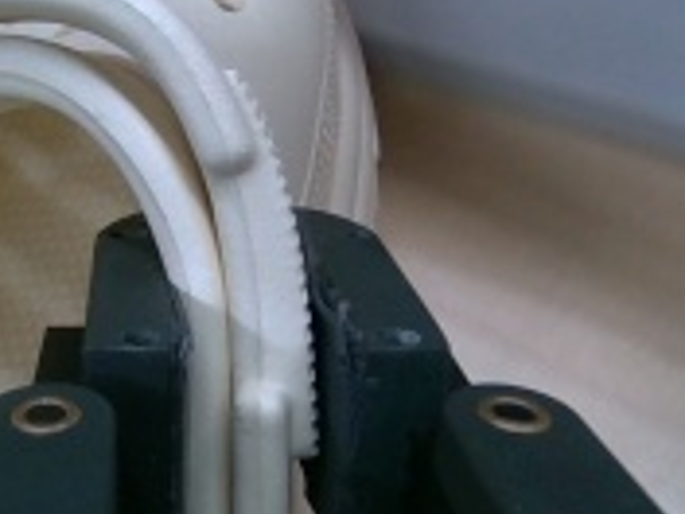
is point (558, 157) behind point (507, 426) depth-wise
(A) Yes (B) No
A
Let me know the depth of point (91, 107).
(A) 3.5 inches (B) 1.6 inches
A
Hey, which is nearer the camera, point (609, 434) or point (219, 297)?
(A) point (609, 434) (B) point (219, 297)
B
